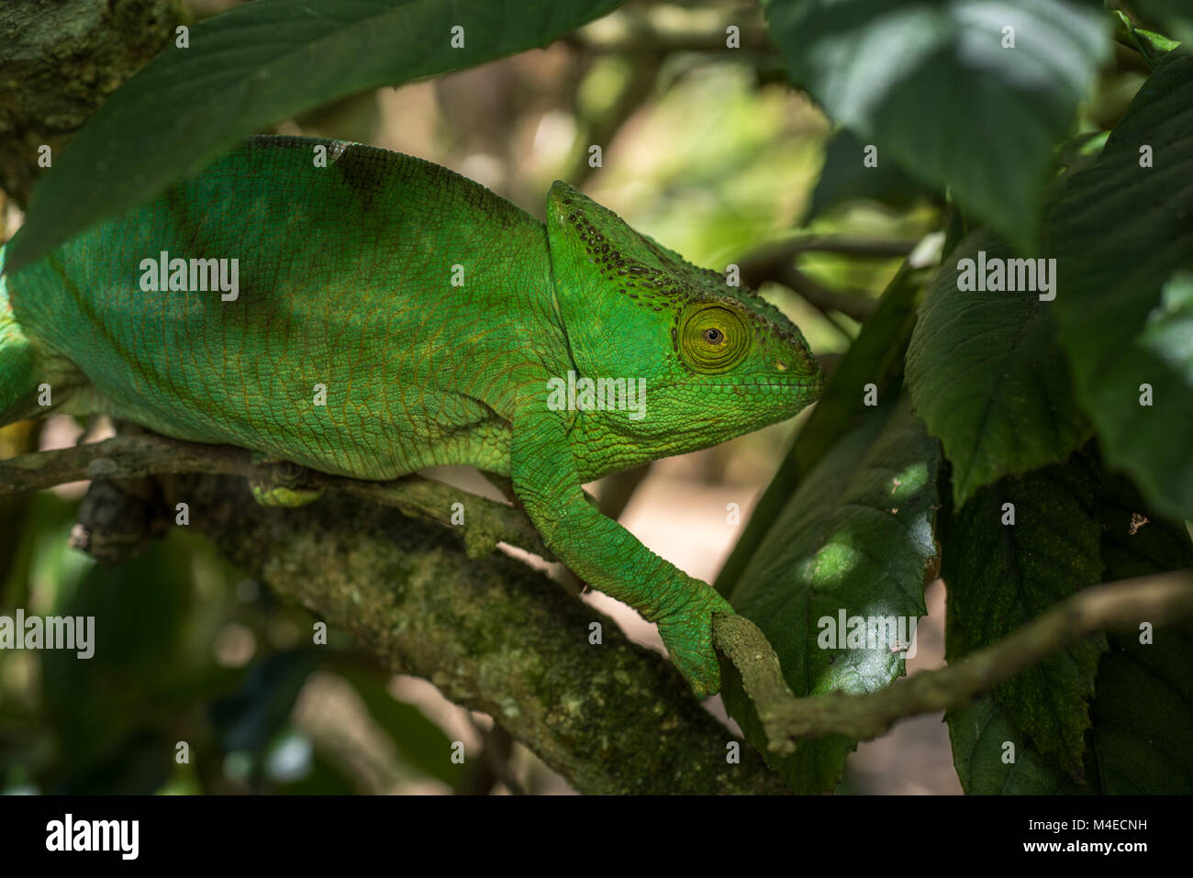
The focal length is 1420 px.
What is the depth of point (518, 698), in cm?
33.1
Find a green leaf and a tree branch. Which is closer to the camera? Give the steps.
Green leaf: pixel (839, 575), depth ≈ 30.0 cm
Tree branch: pixel (482, 639), depth ≈ 33.8 cm
Compare the depths: 30.0 < 33.8
Closer: green leaf
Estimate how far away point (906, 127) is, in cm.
20.2
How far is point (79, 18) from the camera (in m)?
0.35
